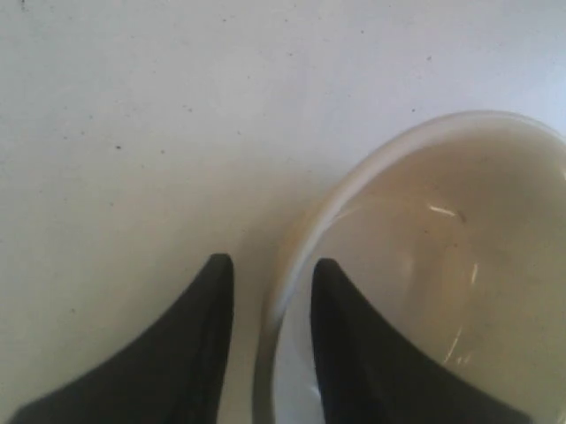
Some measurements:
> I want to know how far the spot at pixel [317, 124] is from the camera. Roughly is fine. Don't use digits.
sixteen centimetres
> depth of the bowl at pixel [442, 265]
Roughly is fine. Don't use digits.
sixteen centimetres
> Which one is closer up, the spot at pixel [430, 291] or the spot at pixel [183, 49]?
the spot at pixel [183, 49]
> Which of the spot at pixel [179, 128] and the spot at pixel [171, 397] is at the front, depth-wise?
the spot at pixel [171, 397]
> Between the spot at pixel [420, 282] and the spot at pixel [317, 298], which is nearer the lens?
the spot at pixel [317, 298]
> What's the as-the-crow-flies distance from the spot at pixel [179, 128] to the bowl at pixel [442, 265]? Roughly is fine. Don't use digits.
eleven centimetres
